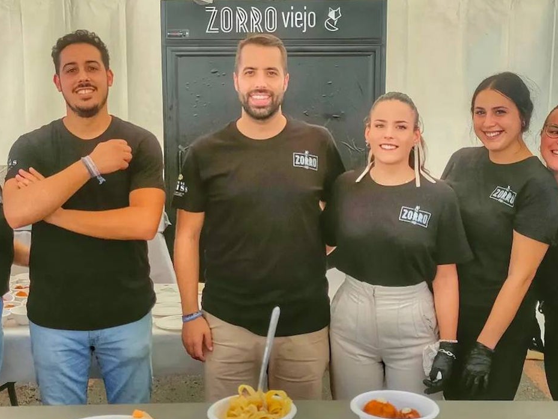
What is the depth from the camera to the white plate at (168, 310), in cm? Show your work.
Edge pixels: (151, 310), (181, 310)
True size across the view ≈ 8.4 cm
Size in pixels = 181 - 151 = 30 px
Focal length ≈ 650 px
Distance = focal length · true size / size in pixels = 650 · 8.4 / 30 = 182.0 cm
